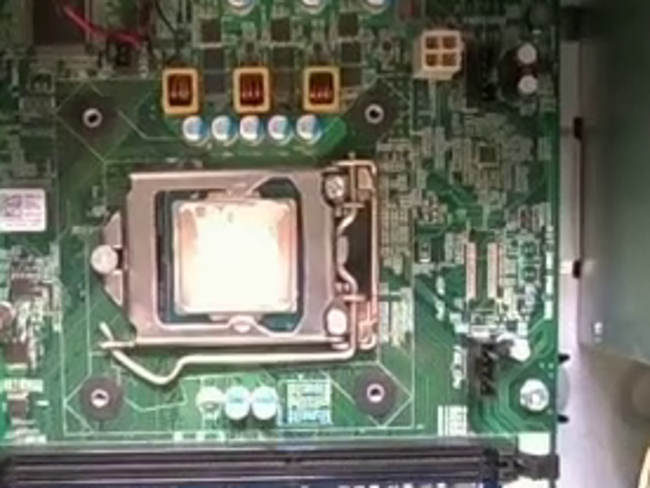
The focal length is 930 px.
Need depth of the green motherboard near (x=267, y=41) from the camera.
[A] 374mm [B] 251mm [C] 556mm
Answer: [B]
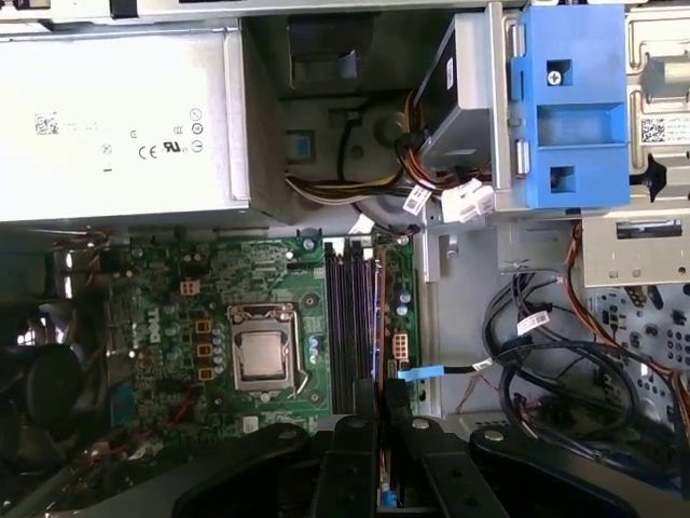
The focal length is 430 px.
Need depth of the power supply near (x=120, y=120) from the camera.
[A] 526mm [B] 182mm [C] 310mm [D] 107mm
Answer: [B]
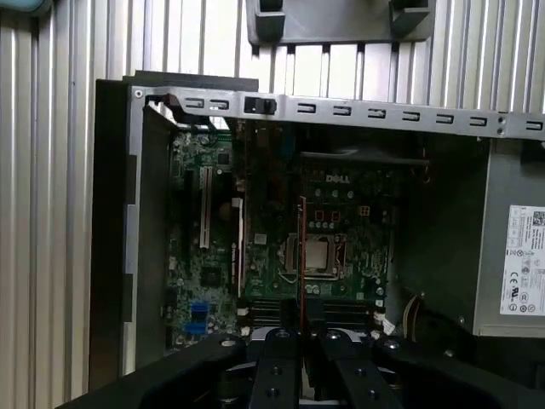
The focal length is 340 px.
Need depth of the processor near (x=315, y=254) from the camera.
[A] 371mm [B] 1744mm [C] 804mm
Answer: [A]
